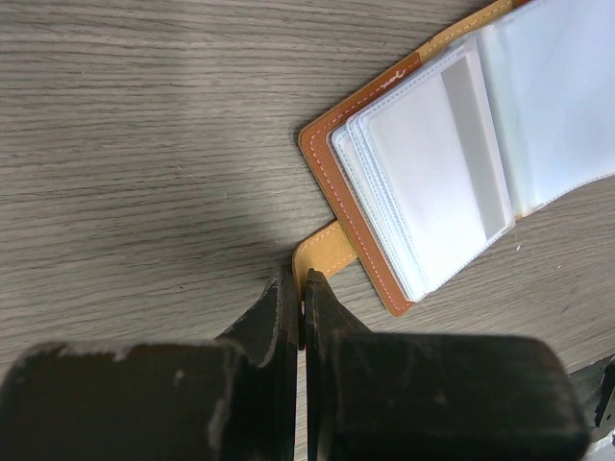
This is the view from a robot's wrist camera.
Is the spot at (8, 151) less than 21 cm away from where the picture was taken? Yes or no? Yes
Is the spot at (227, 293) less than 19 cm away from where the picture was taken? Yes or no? Yes
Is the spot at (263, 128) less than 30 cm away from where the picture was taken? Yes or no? Yes
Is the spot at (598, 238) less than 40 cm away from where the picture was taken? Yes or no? Yes
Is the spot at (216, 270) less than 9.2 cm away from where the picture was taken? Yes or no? No
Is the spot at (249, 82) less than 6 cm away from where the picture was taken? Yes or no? No
